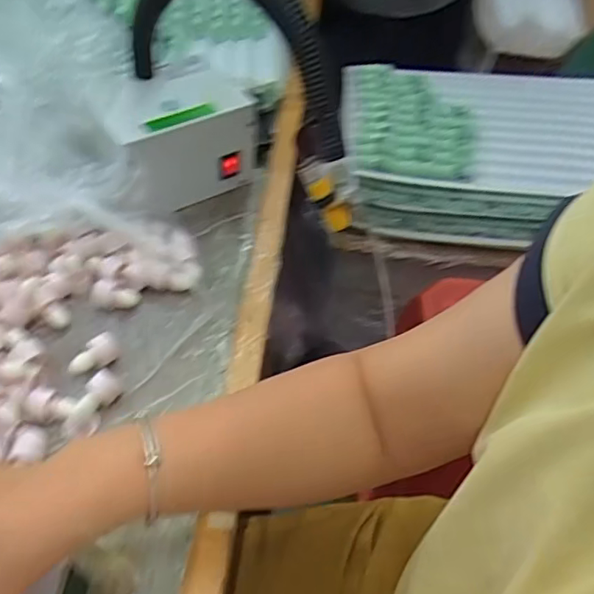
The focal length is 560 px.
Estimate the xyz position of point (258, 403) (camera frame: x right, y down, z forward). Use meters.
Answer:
(-0.024, 0.065, 0.334)

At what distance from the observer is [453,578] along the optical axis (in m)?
0.290

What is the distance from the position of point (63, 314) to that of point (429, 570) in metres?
0.381

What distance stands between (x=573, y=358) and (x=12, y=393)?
16.04 inches

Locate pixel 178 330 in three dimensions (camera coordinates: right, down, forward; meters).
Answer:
(-0.114, 0.032, 0.526)

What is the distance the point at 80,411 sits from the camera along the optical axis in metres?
0.452

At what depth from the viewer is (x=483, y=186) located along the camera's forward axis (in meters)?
0.867

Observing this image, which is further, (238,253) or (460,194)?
(460,194)

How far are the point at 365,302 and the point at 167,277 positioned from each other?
22.17 inches

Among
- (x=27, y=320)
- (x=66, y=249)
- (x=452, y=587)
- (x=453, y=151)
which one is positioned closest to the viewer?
(x=452, y=587)

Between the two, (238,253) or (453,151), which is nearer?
(238,253)

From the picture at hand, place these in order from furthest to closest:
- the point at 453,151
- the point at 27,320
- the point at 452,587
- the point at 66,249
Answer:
the point at 453,151 > the point at 66,249 > the point at 27,320 > the point at 452,587

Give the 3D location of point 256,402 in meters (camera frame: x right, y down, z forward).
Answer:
(-0.025, 0.064, 0.336)

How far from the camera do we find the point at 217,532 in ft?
1.256

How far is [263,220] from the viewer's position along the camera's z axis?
62.7cm

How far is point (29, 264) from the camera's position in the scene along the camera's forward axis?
1.765 feet

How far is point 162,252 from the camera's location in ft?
1.828

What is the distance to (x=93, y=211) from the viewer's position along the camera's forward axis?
0.540 meters

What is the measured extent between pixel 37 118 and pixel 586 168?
0.778 m

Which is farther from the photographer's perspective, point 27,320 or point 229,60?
point 229,60

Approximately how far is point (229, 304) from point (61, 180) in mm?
209

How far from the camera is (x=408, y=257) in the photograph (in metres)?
0.940

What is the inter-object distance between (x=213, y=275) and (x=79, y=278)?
0.443ft
